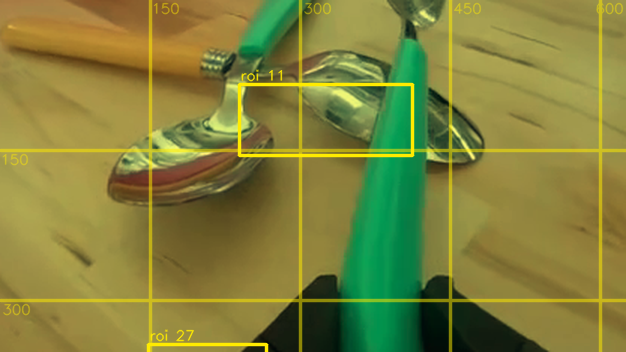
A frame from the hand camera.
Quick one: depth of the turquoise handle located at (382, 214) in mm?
99 mm

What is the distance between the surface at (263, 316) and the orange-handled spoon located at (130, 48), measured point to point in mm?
115 mm

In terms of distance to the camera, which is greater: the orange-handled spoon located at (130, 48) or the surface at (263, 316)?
The orange-handled spoon located at (130, 48)

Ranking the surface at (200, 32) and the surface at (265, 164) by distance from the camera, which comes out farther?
The surface at (200, 32)

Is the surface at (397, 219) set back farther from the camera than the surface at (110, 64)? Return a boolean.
False

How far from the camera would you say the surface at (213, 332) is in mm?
94 mm

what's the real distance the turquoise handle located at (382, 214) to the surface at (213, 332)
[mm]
41 mm

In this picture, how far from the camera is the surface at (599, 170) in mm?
130 mm

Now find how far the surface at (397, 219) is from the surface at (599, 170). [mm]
70 mm

